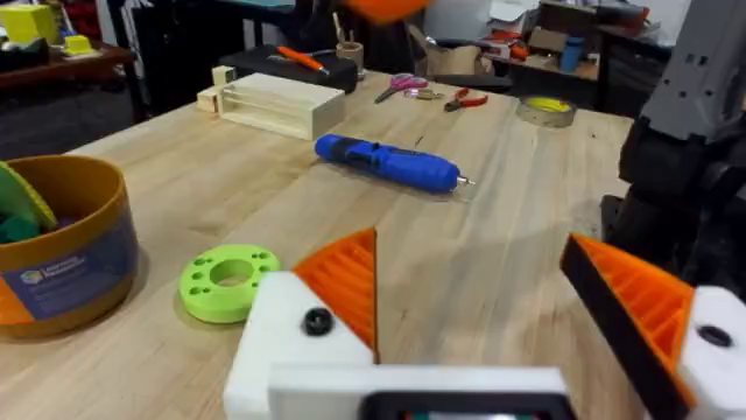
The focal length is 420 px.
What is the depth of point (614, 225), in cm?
47.3
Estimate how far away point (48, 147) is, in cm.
236.9
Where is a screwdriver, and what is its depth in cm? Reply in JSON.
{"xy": [391, 163], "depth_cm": 55.1}
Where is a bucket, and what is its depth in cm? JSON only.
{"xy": [58, 257], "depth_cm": 29.5}
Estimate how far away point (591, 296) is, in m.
0.176
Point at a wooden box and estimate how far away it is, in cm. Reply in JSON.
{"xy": [274, 104], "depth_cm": 68.4}
